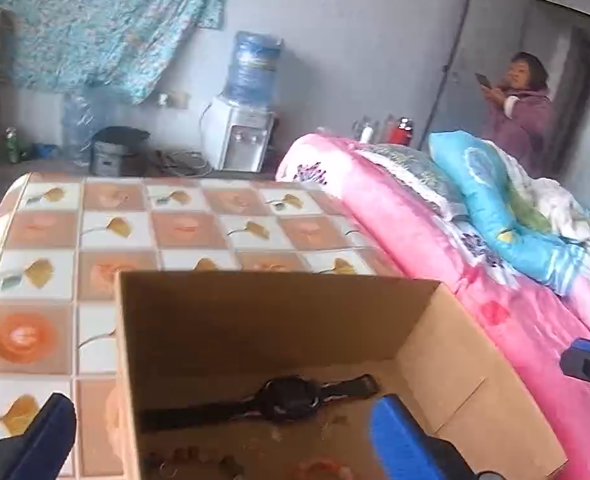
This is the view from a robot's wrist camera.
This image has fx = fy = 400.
What's the range from the camera to the open cardboard box at (257, 313) (m)?
Answer:
0.309 m
Of the person at (523, 108) and the pink bed at (539, 326), is the latter farther from the camera? (Y/N)
Answer:
N
Work out whether the spot at (466, 43) or the table at (40, 339) is the more distant one.
Answer:
the spot at (466, 43)
Depth estimate for the black watch at (286, 400), please. [m]
Answer:
0.313 m
